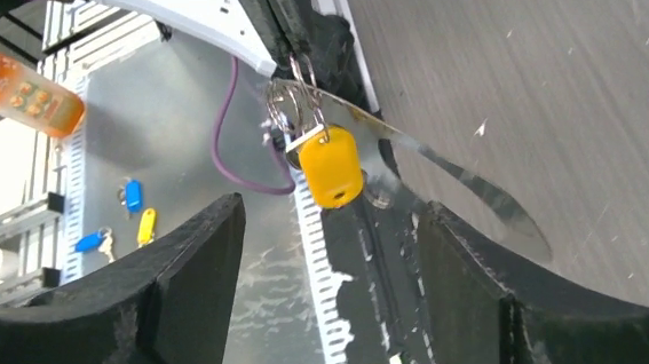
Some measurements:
Out of the orange bottle @ (2,85) and the yellow-headed key @ (329,151), which is the smaller object in actual size?

yellow-headed key

From the camera's view, to reach the orange bottle @ (2,85), which way must the yellow-headed key @ (329,151) travel horizontally?

left

depth check: moving the orange bottle @ (2,85) to the yellow-headed key @ (329,151), does it go closer to the camera or farther from it?

closer

Vertical direction only, in the image: which way is the orange bottle @ (2,85) from the yellow-headed key @ (329,151), up or down?

up

